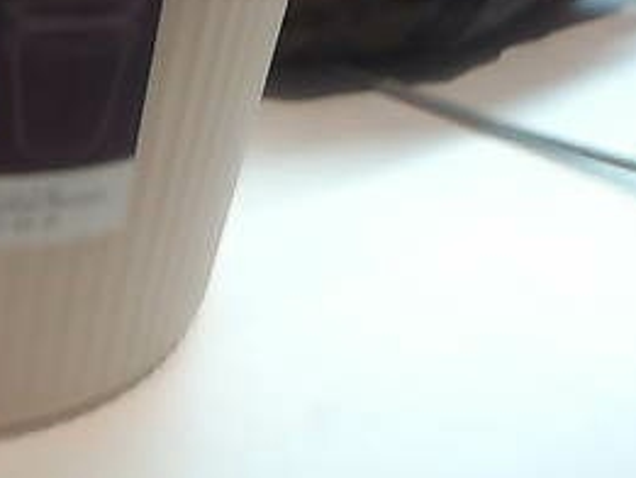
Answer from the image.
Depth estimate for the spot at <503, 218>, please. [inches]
19.2 in
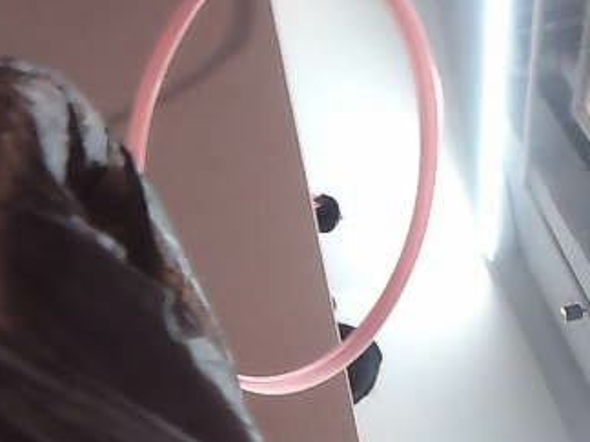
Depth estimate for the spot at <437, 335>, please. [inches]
220.6 in
